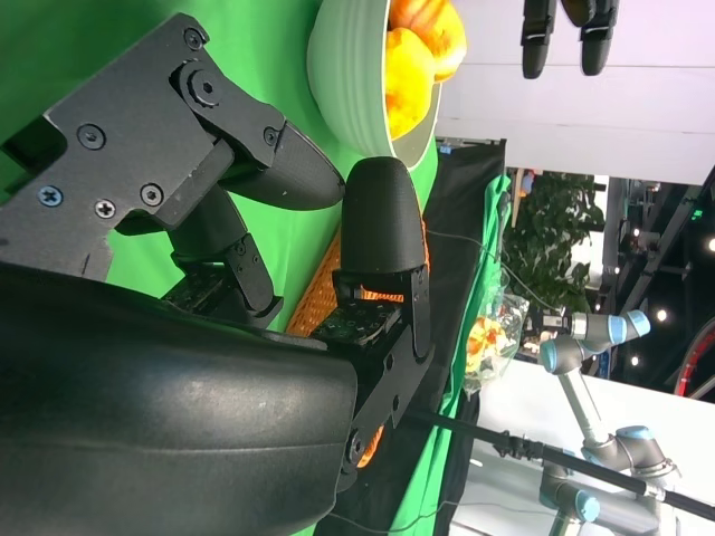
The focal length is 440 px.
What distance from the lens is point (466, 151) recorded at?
4.295 ft

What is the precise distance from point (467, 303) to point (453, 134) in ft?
7.39

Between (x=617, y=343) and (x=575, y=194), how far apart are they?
3.78 meters

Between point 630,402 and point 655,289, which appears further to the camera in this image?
point 655,289

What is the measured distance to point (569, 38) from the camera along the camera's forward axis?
7.089 feet

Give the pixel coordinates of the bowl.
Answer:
[348, 101]

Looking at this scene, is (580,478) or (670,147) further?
(670,147)

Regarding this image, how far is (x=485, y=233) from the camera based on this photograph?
1.17m

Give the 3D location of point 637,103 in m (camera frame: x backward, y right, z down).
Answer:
(-2.334, 1.494, -0.889)

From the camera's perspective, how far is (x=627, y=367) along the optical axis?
17.572ft

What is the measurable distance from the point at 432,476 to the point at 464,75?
2350 mm

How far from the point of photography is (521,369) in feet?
6.66

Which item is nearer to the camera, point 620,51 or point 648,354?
point 620,51

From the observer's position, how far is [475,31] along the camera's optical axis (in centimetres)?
232.7

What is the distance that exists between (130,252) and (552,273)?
4767 mm

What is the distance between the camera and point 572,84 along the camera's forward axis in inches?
93.77

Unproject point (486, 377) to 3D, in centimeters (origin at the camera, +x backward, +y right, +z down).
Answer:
(-111.5, 32.0, 28.5)

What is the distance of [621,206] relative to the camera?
5.30m
